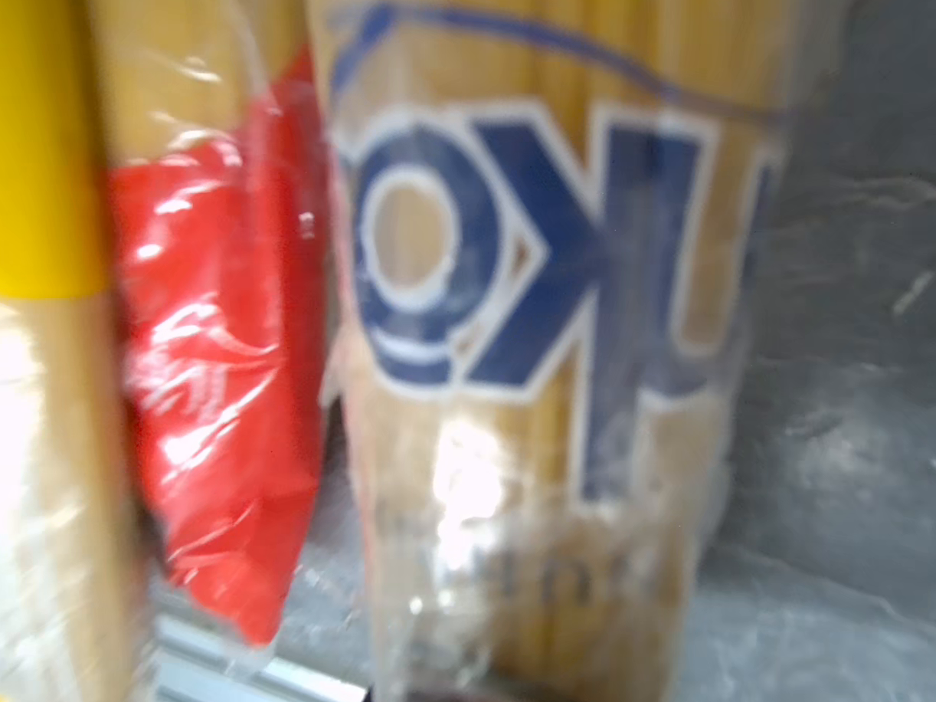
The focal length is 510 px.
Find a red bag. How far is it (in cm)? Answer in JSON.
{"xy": [221, 210], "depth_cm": 9.1}
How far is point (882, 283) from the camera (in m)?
0.088
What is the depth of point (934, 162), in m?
0.080
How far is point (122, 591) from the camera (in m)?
0.117
